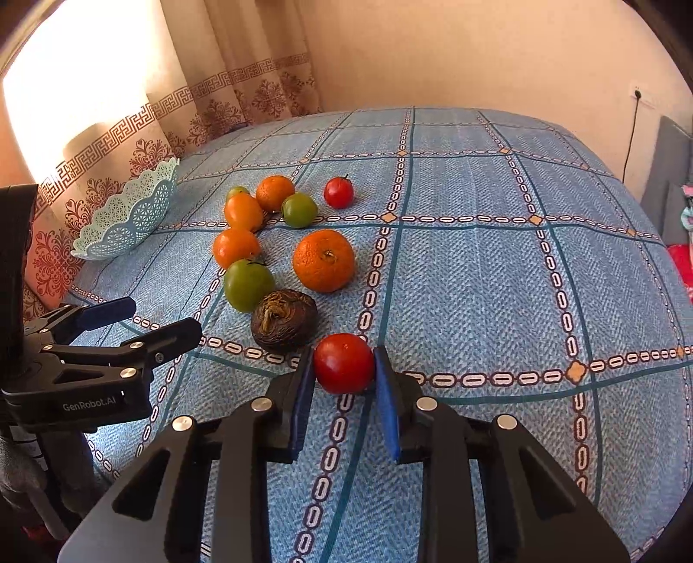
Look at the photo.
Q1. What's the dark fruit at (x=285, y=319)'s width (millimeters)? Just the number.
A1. 39

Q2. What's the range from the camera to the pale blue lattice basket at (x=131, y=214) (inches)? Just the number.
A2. 8.8

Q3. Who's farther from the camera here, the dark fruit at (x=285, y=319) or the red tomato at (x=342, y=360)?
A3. dark fruit

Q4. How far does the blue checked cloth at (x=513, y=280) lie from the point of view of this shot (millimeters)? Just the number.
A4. 148

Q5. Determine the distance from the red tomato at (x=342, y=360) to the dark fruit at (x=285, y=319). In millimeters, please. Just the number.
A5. 50

